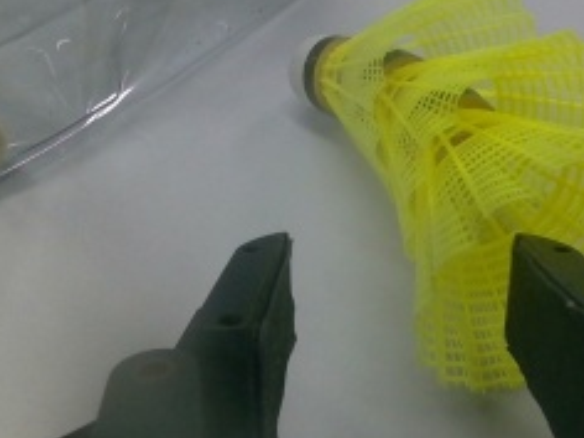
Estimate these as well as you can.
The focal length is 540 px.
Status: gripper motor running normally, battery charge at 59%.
Depth estimate for point [525, 85], please. Answer in a sentence. Answer: I'd say 13.9 centimetres.
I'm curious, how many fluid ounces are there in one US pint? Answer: There are 16 US fluid ounces in one US pint.
Which is the more faraway one, point [424, 92] or point [248, 154]? Tell me briefly. Answer: Point [248, 154].
If you stretched a string from the shuttlecocks at [520, 157] straight to point [424, 92], how long would it be? Tell me briefly. Answer: Just about 3.2 centimetres.
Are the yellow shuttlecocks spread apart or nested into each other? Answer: Nested into each other
Under 8 centimetres from the camera, the shuttlecocks at [520, 157]? Answer: No
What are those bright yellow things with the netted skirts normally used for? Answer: They are hit back and forth over a net with rackets in badminton.
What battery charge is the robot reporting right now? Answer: 59%
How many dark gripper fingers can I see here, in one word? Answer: Two
